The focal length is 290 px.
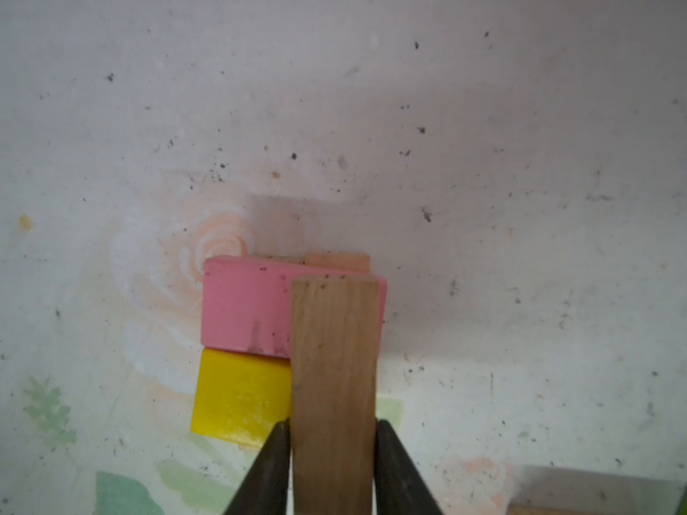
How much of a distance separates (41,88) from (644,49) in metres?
0.233

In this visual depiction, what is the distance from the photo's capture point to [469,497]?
0.131m

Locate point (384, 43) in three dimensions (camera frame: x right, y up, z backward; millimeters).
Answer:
(15, 76, -115)

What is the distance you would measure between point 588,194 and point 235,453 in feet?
0.603

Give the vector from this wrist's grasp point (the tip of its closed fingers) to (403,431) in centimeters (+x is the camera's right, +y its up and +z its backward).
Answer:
(3.2, -1.9, -3.7)

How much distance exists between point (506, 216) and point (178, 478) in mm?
184

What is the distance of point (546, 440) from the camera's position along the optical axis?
0.129 metres

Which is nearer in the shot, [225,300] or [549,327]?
[225,300]

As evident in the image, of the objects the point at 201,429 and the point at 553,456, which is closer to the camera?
the point at 201,429

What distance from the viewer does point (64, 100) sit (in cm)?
11.6

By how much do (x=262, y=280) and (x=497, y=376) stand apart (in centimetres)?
10.7

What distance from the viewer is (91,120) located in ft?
0.383

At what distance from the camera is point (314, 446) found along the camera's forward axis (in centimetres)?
8.0

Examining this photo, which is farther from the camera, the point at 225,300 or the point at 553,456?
the point at 553,456

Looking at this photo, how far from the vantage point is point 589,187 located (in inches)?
4.71

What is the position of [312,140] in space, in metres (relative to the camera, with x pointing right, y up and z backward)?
(-0.013, 0.043, -0.118)

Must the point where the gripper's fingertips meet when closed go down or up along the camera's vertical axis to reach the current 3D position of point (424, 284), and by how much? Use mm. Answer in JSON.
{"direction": "up", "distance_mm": 44}

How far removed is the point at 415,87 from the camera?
11.6cm

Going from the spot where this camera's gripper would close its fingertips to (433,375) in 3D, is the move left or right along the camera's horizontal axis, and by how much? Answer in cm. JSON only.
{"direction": "right", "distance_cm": 4.4}

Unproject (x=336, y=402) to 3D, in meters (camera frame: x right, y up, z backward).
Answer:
(-0.002, -0.038, -0.079)

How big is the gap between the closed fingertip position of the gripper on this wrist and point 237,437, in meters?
0.033

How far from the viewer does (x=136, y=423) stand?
128 millimetres

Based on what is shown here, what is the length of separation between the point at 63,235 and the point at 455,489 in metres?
0.205

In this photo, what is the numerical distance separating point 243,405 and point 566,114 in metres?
0.157

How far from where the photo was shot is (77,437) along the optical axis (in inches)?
5.05
